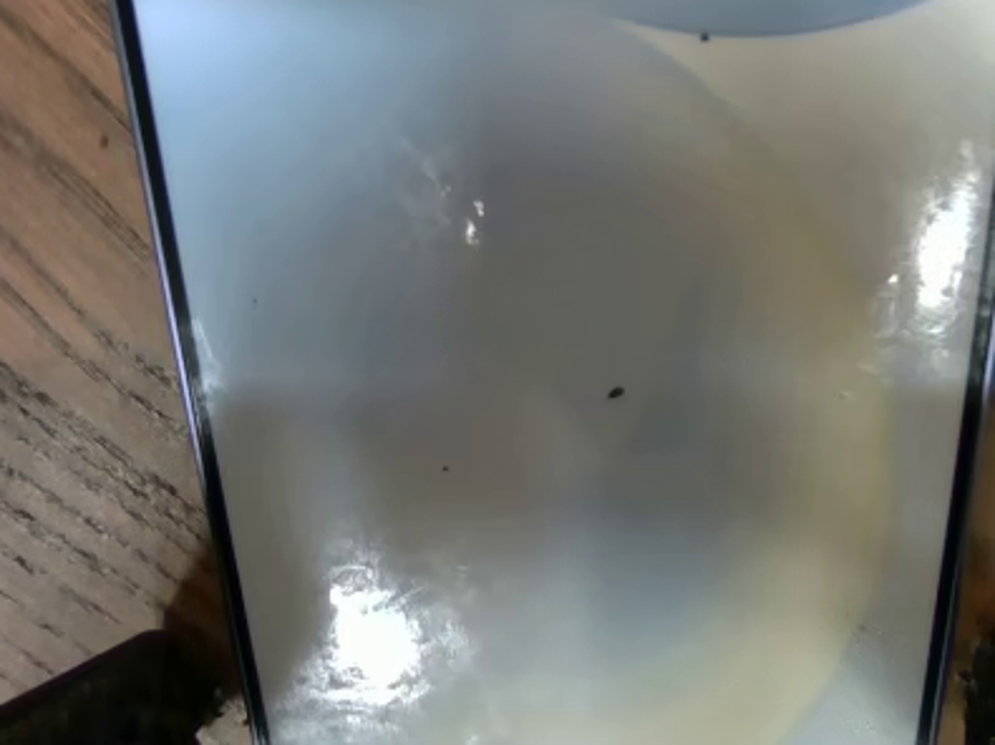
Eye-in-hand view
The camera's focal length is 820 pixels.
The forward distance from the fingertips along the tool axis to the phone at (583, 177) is 0.9 cm.
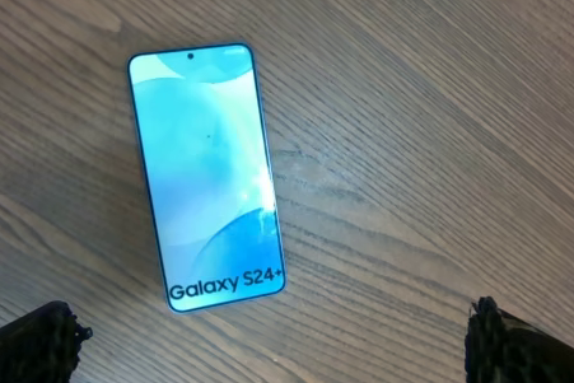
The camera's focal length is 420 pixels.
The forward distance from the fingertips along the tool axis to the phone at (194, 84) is 17.4 cm.
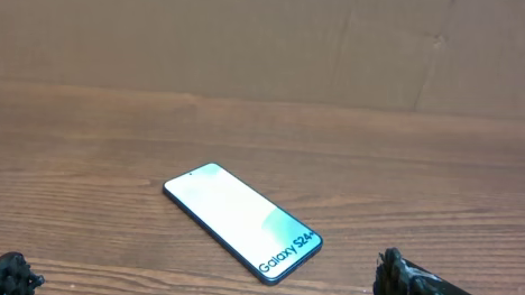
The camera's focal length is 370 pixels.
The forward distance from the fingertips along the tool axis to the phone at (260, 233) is 19.2 cm.
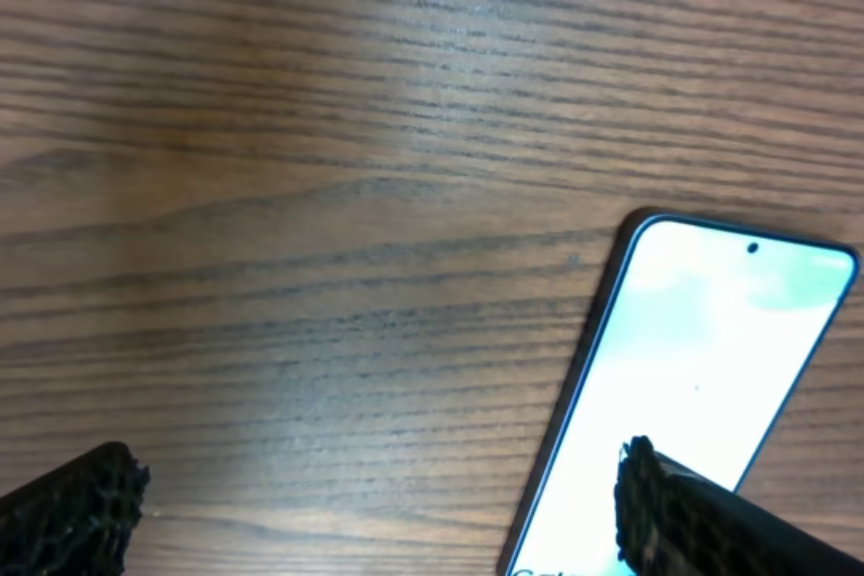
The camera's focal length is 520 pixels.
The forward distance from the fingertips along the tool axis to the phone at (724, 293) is 6.9 cm.
